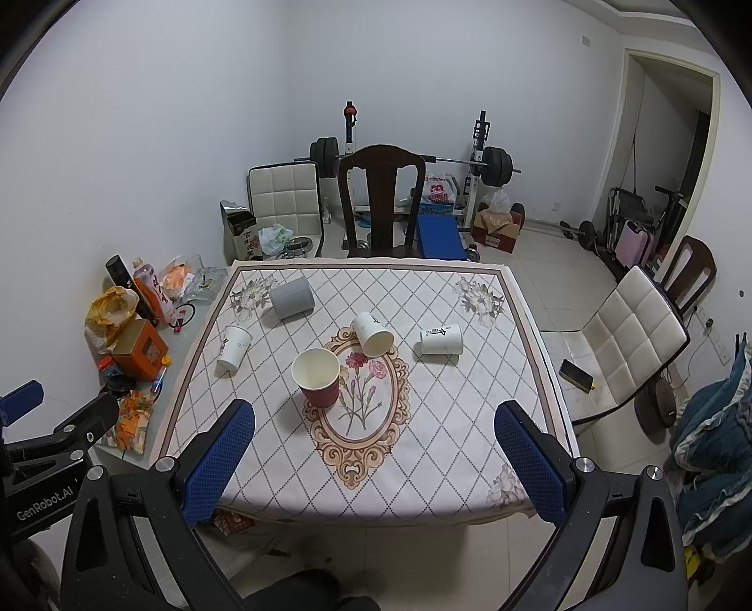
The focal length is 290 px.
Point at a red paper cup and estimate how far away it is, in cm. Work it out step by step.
Pixel: (318, 379)
Opposite edges: (293, 378), (339, 378)
Size in pixels = 339 - 293 = 46 px
Actual size ≈ 8.4 cm
Distance = focal length · actual size / size in pixels = 290 · 8.4 / 46 = 53.0 cm
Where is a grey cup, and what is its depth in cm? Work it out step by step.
Pixel: (292, 299)
Opposite edges: (273, 306), (311, 291)
Size in pixels = √((311 - 273)² + (306 - 291)²) = 41 px
Actual size ≈ 10.0 cm
Distance = focal length · actual size / size in pixels = 290 · 10.0 / 41 = 70.7 cm
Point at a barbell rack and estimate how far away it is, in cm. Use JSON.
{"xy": [476, 149], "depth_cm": 181.3}
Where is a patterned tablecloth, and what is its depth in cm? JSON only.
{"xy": [423, 447], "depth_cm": 49.8}
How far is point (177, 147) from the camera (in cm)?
73.5
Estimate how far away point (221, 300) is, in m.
0.770
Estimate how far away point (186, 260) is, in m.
0.845
